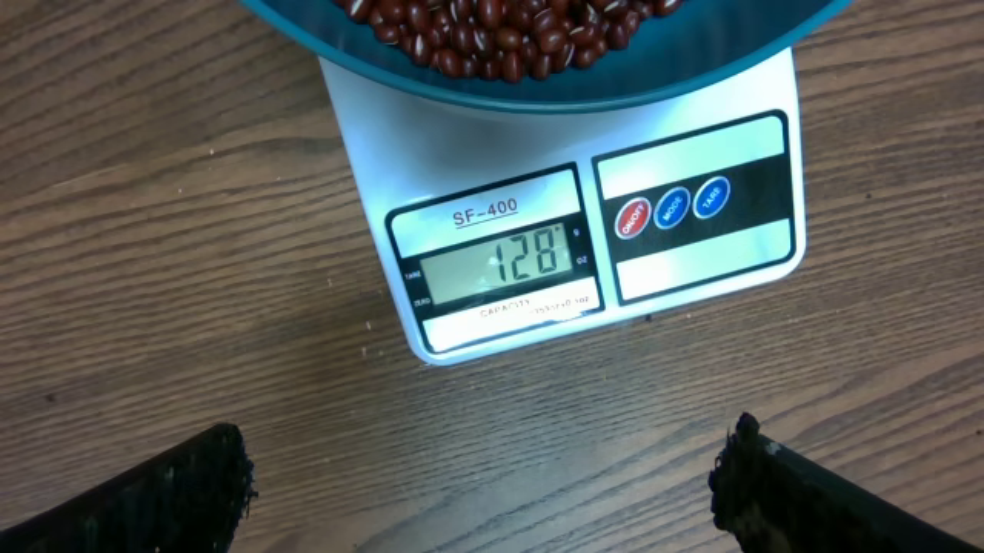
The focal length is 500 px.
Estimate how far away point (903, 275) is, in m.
0.204
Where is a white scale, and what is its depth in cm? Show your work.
Location: (561, 223)
Edges: (367, 213), (803, 203)
Span in pixels = √((803 − 367)² + (213 − 203)²) = 436 px
Real span ≈ 15.6 cm
Distance from the camera = focal length × real span / span in pixels = 500 × 15.6 / 436 = 17.9 cm
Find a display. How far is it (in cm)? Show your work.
Location: (528, 255)
Edges: (428, 281), (568, 245)
Span in pixels = √((568 − 428)² + (281 − 245)²) = 145 px
Real span ≈ 5.2 cm
Distance from the camera = focal length × real span / span in pixels = 500 × 5.2 / 145 = 17.9 cm
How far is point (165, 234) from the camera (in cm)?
19.1
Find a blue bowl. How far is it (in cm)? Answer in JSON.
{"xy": [718, 45], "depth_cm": 10.2}
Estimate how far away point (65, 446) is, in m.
0.204
